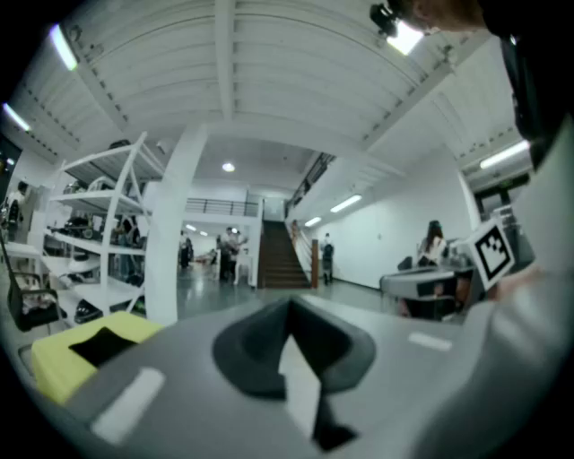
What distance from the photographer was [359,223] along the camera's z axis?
3.589 metres

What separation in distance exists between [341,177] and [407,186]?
1.399 m

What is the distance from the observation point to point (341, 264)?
4290 millimetres

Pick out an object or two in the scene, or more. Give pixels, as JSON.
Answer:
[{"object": "bag", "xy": [100, 343]}]

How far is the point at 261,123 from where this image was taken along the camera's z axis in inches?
56.93

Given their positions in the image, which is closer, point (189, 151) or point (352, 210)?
point (189, 151)

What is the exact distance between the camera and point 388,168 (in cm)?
202.3

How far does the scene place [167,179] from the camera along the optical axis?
1.060 metres

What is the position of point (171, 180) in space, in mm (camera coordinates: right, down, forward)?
(-1183, -508, 1075)

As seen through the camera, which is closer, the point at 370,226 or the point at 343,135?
the point at 343,135

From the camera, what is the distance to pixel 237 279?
3.103 metres

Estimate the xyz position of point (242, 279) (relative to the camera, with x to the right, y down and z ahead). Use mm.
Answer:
(-1347, 1444, 3745)

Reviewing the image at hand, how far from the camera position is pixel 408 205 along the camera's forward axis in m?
2.124

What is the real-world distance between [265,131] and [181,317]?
8.436 ft

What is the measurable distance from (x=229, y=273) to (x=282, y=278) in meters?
1.884

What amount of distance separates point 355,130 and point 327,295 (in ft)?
9.968

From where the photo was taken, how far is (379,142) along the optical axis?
150.3 cm

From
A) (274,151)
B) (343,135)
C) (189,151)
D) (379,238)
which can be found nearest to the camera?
(189,151)
